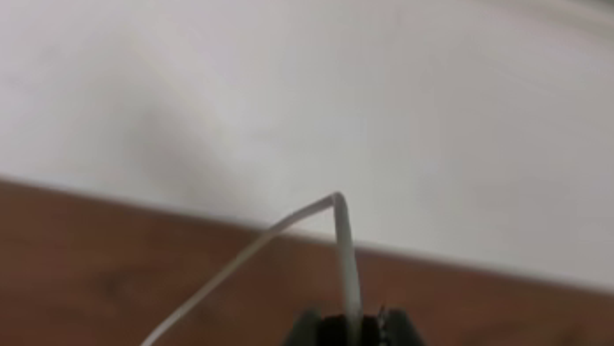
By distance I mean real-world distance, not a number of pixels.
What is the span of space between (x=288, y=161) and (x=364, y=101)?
0.111m

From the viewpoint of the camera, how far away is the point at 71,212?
0.628 m

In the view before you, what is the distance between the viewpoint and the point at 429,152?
0.574m

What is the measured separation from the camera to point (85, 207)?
63.7cm

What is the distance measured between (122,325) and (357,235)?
27.1 cm

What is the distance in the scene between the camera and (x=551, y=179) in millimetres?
598

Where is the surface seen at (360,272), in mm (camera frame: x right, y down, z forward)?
(65, 116, 679)

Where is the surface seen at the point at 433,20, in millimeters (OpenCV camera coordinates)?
(104, -126, 458)

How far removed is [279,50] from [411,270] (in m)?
0.344

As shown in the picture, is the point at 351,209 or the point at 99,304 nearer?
the point at 99,304

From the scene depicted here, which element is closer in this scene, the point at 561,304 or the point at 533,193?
the point at 533,193

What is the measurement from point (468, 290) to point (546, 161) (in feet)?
0.677

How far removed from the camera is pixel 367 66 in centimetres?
49.6

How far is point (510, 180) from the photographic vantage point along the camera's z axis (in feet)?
1.977

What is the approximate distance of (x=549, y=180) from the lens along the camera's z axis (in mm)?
600

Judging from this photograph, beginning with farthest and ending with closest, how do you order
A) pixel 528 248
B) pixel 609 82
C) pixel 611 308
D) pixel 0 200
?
1. pixel 611 308
2. pixel 528 248
3. pixel 0 200
4. pixel 609 82

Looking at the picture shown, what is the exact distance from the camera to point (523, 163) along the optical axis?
58.3 cm

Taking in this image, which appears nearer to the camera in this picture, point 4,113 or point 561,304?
point 4,113

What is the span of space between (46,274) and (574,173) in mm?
543

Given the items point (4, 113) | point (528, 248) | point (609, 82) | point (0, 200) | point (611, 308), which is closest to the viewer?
point (609, 82)

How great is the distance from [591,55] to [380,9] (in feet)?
0.637

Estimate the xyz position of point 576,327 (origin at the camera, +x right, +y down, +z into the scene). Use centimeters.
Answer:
(34.3, 19.7, 71.4)

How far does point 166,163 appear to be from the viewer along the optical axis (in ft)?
1.981
